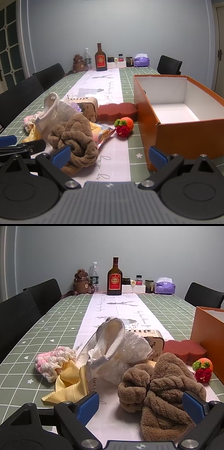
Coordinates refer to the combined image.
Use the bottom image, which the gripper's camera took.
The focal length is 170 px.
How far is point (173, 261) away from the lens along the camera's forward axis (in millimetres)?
1168

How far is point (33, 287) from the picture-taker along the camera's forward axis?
76.9cm

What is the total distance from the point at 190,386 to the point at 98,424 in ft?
0.480

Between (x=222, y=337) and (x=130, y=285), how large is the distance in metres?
0.937

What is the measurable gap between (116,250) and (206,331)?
1.000 metres

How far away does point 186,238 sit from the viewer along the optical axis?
1.081m

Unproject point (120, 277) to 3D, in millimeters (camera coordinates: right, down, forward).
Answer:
(42, -388, 1054)

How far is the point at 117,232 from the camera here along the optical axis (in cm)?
107.0

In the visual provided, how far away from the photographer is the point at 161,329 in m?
0.566

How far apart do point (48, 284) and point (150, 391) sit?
2.981 ft

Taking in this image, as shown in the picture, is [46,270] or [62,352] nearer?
[62,352]

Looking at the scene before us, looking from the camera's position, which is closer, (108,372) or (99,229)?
(108,372)

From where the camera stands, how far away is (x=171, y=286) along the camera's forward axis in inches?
45.63

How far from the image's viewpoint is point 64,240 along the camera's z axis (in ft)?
3.528

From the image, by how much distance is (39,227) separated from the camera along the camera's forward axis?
101.1cm

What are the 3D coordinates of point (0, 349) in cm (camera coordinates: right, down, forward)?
(-32.5, 2.4, 41.3)

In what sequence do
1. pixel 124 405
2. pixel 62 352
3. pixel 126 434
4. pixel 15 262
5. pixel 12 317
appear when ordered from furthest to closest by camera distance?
pixel 15 262, pixel 12 317, pixel 62 352, pixel 124 405, pixel 126 434
